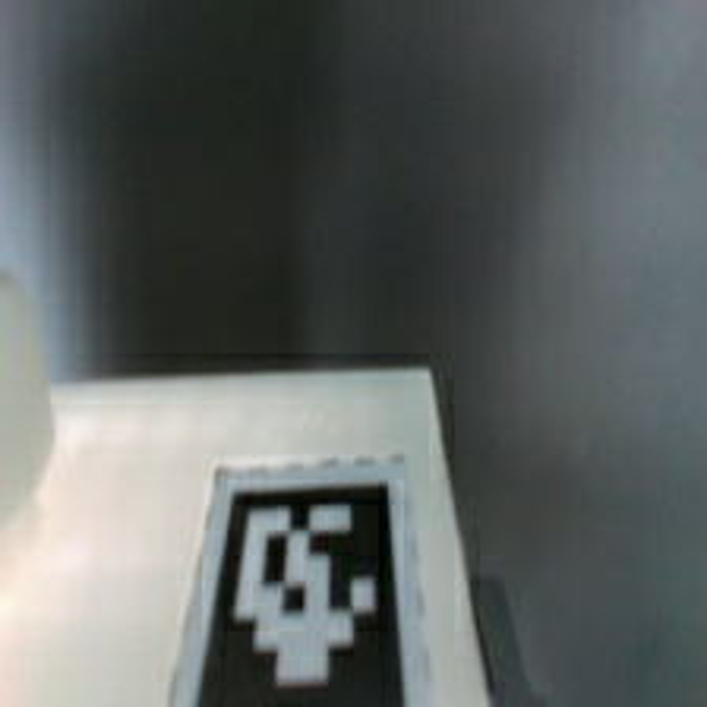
The z-distance from the camera to pixel column 216, row 105 is 0.12 meters.
In camera coordinates, pixel column 471, row 118 has a depth of 0.12 meters.
Taking depth into account, pixel column 519, row 459 and pixel column 231, row 273 are 0.09 meters apart.
